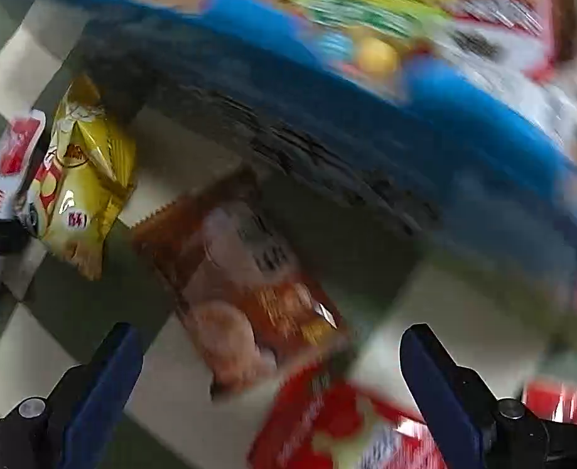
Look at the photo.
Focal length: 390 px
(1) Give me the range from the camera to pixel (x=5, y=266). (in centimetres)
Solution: 20 cm
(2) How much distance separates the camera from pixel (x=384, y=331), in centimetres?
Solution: 17 cm
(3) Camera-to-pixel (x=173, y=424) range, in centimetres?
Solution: 18 cm
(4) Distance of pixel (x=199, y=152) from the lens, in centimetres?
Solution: 19 cm
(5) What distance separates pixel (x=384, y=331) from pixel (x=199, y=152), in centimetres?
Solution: 13 cm
